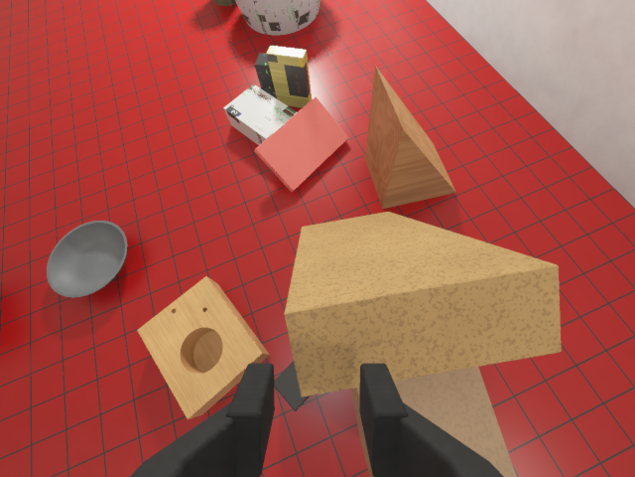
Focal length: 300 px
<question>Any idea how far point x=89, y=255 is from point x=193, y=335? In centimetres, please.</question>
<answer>19.6cm</answer>
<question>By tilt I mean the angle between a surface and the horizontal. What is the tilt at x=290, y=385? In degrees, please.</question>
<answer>0°</answer>
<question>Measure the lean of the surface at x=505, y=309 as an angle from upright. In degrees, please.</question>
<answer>56°</answer>
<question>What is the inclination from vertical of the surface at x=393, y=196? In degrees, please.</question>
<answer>0°</answer>
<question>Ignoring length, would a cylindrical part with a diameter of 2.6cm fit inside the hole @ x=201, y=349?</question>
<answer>yes</answer>
